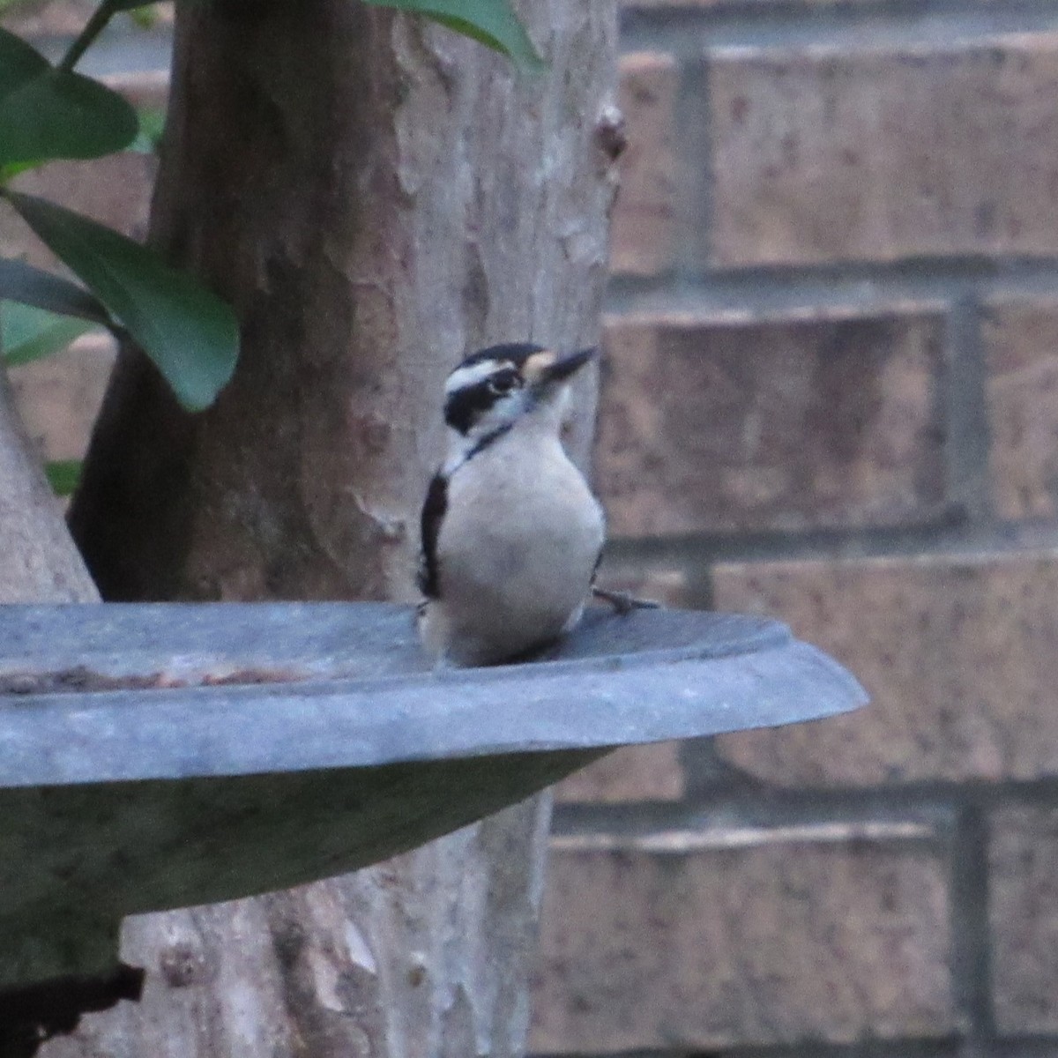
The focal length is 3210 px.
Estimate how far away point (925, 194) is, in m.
0.891
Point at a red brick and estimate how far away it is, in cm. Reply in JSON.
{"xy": [742, 942], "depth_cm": 90.0}
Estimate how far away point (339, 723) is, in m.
0.461
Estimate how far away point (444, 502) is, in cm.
69.3
